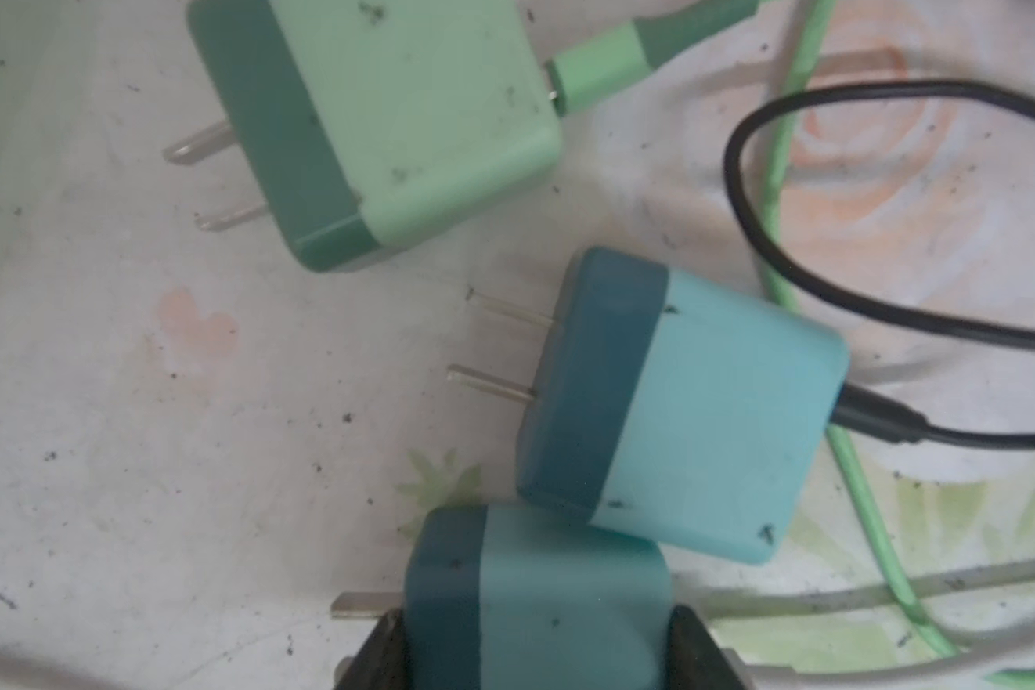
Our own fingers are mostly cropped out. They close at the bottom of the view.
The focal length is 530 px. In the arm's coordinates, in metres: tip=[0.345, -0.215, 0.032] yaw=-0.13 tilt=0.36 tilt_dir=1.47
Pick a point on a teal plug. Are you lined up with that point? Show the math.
Teal plug: at (539, 597)
Spot straight below the gripper: (535, 647)
Gap right in the image ≈ 0.001 m
Gap up in the image ≈ 0.015 m
Image right, in the arm's axes = (cos(yaw), sin(yaw)) = (cos(-0.13), sin(-0.13)) = (0.992, -0.130)
Image up, in the arm's axes = (-sin(yaw), cos(yaw)) = (0.130, 0.992)
Move = gap right × image right + gap up × image up = 0.001 × (0.992, -0.130) + 0.015 × (0.130, 0.992) = (0.003, 0.015) m
Target = tip + move = (0.345, -0.215) + (0.003, 0.015) = (0.348, -0.200) m
Length of the move = √(0.003² + 0.015²) = 0.015 m
Lined up (within 0.02 m)? 0.015 < 0.02, so yes
